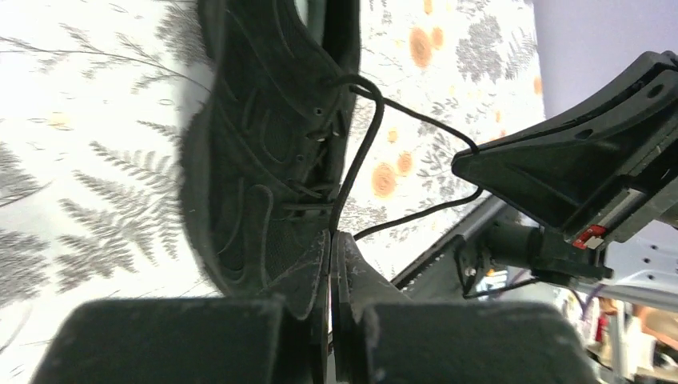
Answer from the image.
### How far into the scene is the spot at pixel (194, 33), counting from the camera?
24.0 cm

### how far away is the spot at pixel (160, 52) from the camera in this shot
22.6 cm

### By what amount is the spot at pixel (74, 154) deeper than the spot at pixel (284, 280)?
10.8 cm

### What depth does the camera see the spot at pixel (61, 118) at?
19.4 cm

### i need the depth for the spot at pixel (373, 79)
35.7 cm

